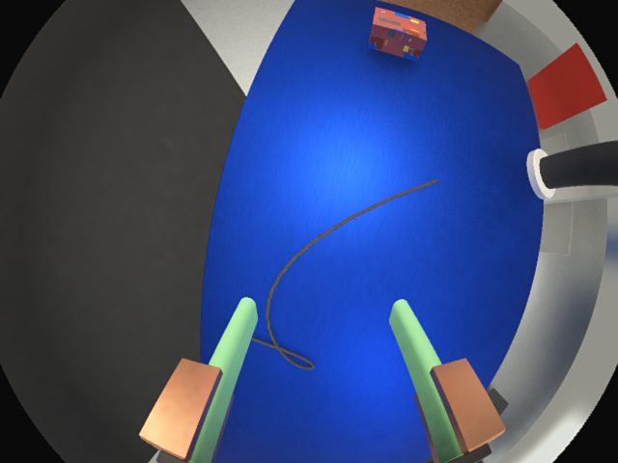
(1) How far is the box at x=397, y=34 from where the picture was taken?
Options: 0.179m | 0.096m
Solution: 0.179m
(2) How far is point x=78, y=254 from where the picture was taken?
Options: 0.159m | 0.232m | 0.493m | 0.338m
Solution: 0.232m
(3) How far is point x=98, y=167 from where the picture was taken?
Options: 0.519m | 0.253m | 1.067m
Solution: 0.253m
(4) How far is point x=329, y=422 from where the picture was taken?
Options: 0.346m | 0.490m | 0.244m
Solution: 0.244m
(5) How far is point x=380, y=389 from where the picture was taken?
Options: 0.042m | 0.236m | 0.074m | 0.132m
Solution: 0.236m
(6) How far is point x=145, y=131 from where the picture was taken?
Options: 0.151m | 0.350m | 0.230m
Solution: 0.350m
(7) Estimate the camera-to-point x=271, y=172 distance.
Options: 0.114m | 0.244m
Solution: 0.244m
